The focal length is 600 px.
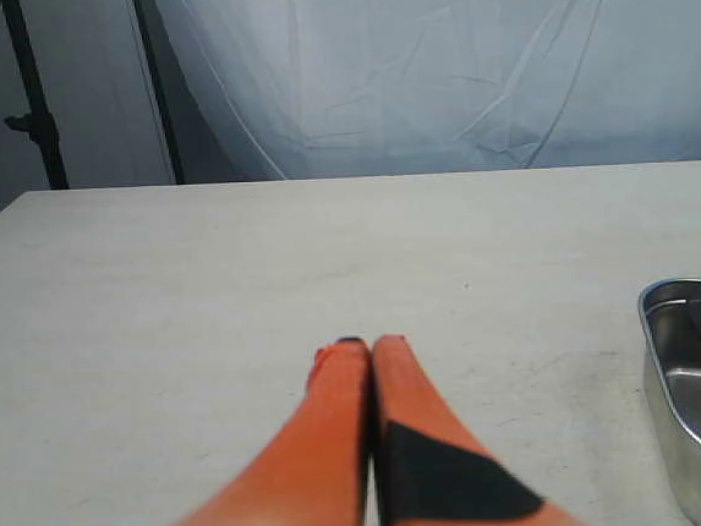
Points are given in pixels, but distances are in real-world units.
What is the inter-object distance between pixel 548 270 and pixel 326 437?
1.438 ft

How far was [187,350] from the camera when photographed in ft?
1.41

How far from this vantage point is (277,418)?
0.37 m

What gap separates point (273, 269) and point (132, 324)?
4.64 inches

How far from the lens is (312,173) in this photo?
74.2cm

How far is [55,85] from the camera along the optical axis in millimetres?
881

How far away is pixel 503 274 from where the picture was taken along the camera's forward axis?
0.49 meters

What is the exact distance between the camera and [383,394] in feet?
0.31

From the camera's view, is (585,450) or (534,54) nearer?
(585,450)

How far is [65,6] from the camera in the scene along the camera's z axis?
2.707 feet

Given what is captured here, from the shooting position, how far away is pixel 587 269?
48.7 cm

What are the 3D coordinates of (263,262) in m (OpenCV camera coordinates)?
(-0.075, -0.001, 0.525)

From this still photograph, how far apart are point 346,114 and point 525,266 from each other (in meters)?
0.30

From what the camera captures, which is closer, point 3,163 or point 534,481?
point 534,481

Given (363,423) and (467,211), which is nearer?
(363,423)

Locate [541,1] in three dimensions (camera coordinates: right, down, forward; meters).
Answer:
(0.206, -0.281, 0.634)

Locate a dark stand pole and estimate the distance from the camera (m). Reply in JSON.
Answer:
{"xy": [28, 80], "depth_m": 0.660}

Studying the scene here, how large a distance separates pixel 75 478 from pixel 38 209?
39.1 centimetres
